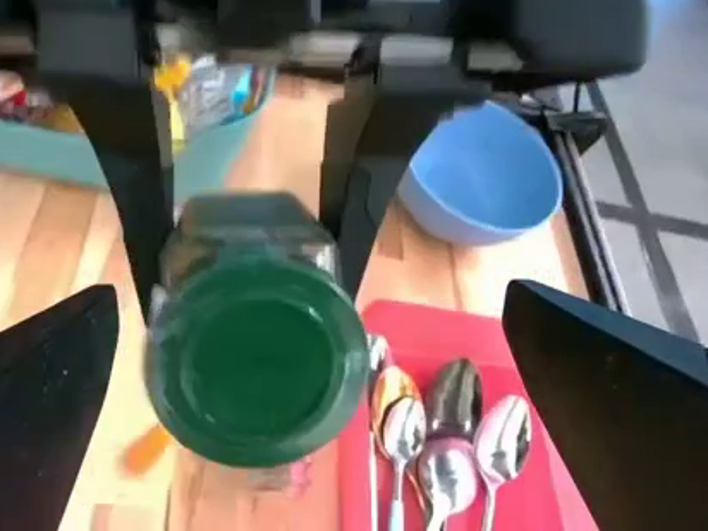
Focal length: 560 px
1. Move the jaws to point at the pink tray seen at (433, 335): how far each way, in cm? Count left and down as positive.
(-10.8, 17.1)
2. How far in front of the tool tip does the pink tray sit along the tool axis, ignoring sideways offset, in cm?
26.1
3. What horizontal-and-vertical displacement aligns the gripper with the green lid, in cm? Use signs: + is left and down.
(1.3, 0.4)
